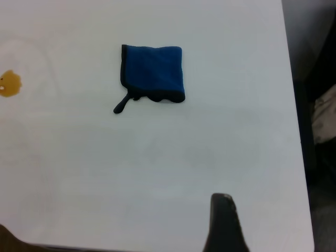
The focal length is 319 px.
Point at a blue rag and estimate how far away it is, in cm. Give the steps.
Location: (153, 72)
Edges: (120, 79), (183, 81)
Size in pixels = sqrt((183 - 120)**2 + (81 - 79)**2) = 63 px
Physical size ~ 11.2 cm
Depth = focal length * physical size / size in pixels = 319 * 11.2 / 63 = 56.7 cm
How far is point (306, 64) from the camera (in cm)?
101.3
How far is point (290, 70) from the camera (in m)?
0.599
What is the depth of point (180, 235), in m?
0.462
